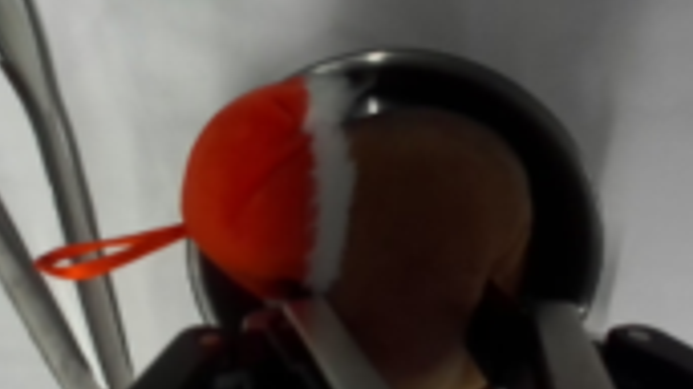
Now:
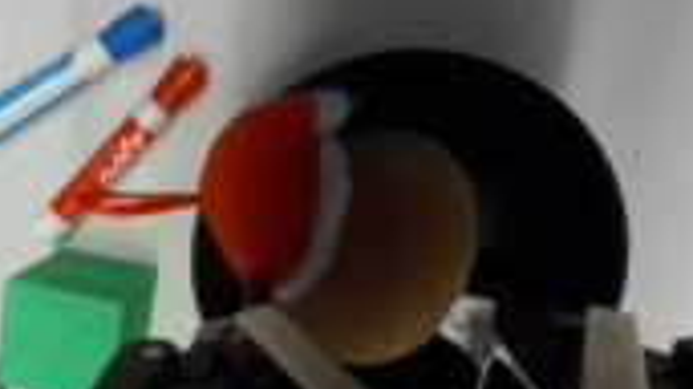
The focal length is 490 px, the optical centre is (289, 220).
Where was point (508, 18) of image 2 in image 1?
out of view
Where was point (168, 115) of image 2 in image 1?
out of view
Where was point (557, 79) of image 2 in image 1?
out of view
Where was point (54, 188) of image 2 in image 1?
out of view
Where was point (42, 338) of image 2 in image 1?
out of view
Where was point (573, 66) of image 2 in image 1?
out of view
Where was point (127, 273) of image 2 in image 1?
out of view
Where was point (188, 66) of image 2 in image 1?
out of view
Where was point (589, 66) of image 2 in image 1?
out of view
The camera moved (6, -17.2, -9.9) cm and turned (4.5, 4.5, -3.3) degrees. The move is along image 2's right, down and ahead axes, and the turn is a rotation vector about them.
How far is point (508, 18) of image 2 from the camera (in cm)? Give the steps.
Same point in image 1: out of view, so can't triangulate
Depth ~ 23.8 cm
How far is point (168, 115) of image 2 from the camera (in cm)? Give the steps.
Same point in image 1: out of view, so can't triangulate
Depth ~ 24.3 cm
